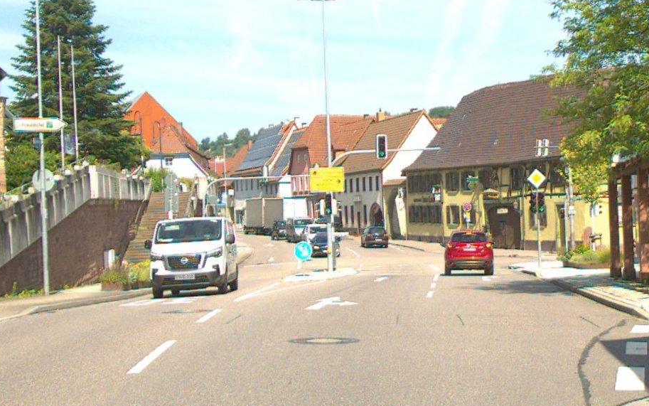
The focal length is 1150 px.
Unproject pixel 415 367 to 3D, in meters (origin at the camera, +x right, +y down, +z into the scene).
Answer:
(0.89, 1.53, 11.12)

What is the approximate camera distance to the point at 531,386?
9.76 meters

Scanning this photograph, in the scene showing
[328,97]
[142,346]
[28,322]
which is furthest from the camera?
[328,97]

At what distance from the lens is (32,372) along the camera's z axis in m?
11.6

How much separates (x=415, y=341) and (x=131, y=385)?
4.23 meters

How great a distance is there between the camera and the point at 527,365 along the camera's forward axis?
11.2 meters

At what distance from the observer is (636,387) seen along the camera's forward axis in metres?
9.69

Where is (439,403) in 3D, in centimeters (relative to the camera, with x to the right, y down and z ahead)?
(91, 151, 903)

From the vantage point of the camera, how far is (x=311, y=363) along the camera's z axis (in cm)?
1164

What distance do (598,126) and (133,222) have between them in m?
40.6

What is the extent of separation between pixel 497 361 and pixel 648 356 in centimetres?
173

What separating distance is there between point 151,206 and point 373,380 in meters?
58.4

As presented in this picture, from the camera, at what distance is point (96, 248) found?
47.0 meters

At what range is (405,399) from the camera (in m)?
9.25

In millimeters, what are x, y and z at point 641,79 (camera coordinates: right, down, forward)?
(6775, -2528, 24084)

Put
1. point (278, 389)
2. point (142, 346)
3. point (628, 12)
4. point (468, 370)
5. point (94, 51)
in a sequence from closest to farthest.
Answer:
1. point (278, 389)
2. point (468, 370)
3. point (142, 346)
4. point (628, 12)
5. point (94, 51)

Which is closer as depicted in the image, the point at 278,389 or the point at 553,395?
the point at 553,395

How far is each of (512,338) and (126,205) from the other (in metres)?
47.4

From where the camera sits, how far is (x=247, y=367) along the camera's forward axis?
11403 mm

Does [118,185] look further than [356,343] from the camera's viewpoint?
Yes

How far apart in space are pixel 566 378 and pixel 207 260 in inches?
762

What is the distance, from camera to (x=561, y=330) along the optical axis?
49.2ft
